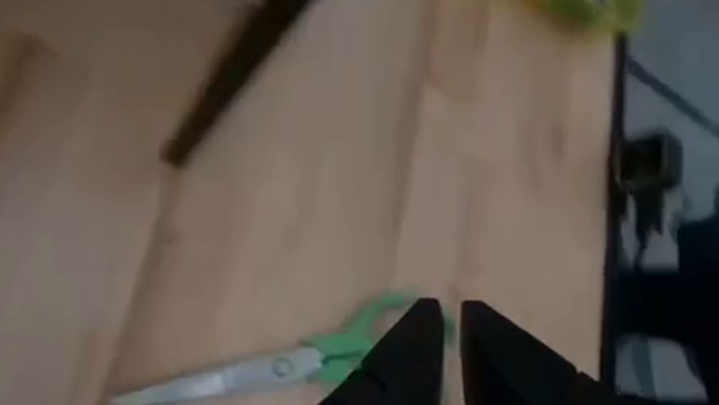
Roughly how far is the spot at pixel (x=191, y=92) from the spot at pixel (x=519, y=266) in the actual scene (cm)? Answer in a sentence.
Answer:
distance from the spot at pixel (x=191, y=92) to the spot at pixel (x=519, y=266) is roughly 24.2 centimetres
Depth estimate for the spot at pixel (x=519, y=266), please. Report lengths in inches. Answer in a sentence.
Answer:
From the viewpoint of this photo, the spot at pixel (x=519, y=266) is 15.2 inches away.
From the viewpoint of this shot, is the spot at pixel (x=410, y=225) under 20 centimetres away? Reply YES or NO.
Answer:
NO
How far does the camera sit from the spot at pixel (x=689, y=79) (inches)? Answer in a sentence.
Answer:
The estimated depth of the spot at pixel (x=689, y=79) from the camera is 77.4 inches.
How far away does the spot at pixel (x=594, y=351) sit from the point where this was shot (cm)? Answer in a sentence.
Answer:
The spot at pixel (x=594, y=351) has a depth from the camera of 40.5 centimetres.
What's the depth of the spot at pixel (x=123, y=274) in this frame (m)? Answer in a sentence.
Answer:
From the viewpoint of this photo, the spot at pixel (x=123, y=274) is 0.264 metres away.
